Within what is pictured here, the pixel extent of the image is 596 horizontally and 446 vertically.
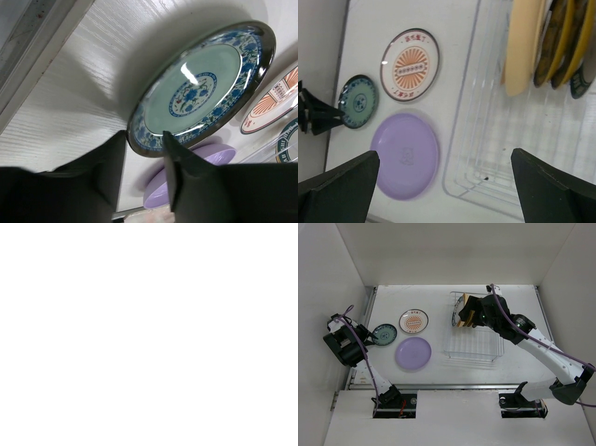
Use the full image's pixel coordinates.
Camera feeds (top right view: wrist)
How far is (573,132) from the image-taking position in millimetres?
380

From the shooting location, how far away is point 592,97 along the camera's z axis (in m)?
0.374

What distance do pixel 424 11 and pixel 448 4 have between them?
0.220ft

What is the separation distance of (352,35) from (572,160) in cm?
66.5

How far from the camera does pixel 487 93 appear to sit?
1.533ft

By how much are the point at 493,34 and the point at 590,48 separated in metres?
0.239

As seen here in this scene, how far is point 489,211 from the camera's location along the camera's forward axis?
16.84 inches

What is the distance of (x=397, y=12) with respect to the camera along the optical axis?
62.5 centimetres

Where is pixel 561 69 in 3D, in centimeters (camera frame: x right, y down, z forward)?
(15.4, -5.6, 31.0)

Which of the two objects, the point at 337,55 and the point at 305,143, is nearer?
the point at 305,143

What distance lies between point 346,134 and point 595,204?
68.2 cm

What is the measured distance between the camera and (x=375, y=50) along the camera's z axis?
646 mm

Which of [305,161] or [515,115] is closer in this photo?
[515,115]

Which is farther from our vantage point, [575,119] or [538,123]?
[538,123]

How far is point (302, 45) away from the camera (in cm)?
70.5

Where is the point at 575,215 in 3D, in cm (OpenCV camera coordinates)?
(4.0, 3.2, 6.9)

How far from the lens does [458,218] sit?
1.494ft
